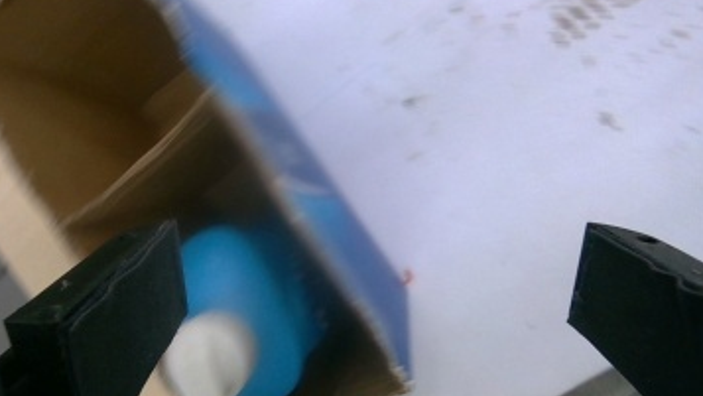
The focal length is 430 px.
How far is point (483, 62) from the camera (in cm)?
31.9
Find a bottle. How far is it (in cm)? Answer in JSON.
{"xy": [247, 339], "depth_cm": 16.7}
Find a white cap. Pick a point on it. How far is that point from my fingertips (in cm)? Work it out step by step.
Where the fingertips would meet: pixel (369, 236), depth ≈ 11.4 cm
White cap: pixel (211, 349), depth ≈ 15.7 cm
Ahead = object depth - fingertip depth = 15.7 - 11.4 = 4.3 cm
Right of the fingertips ≈ -5.4 cm
Down from the fingertips ≈ 4.5 cm
Distance = √(ahead² + right² + down²) = √(4.3² + (-5.4)² + 4.5²) = 8.2 cm
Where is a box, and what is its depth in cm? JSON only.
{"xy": [113, 144], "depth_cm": 27.7}
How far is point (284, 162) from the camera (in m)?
0.210
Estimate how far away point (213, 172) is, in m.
0.298
